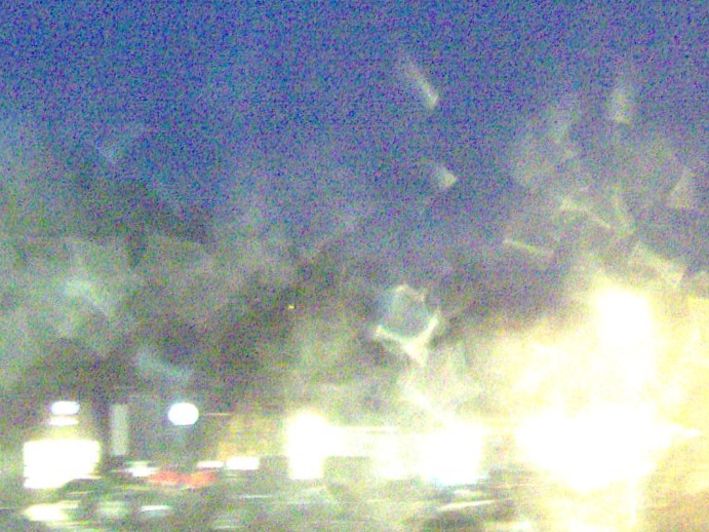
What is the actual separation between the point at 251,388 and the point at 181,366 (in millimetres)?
2616

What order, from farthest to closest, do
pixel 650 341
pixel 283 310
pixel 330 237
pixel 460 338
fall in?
pixel 650 341
pixel 460 338
pixel 330 237
pixel 283 310

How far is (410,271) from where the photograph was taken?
140ft

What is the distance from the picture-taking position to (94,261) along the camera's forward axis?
31144 mm

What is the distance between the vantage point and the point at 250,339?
3485 centimetres

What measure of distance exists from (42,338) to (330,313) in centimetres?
1129

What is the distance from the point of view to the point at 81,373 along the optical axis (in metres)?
28.4

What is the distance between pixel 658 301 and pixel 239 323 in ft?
99.2

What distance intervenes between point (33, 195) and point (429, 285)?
1773 cm

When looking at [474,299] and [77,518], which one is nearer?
[77,518]

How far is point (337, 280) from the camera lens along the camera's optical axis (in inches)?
1396

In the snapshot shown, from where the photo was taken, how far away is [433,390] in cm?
4473

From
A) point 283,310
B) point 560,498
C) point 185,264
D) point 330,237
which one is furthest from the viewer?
point 185,264

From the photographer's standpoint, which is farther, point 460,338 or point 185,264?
point 460,338

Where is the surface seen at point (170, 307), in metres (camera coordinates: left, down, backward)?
(6.77, 1.47, -37.24)

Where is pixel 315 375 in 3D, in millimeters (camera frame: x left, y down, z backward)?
(1424, 3822, -36589)

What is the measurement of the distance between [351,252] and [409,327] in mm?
5902

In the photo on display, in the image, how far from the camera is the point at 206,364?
3602 centimetres

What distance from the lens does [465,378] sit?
138 feet

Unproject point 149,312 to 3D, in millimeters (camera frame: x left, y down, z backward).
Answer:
(5683, 1246, -27898)

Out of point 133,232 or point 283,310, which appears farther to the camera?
point 283,310

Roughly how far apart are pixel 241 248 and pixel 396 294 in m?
8.47

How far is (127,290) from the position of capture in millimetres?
30895
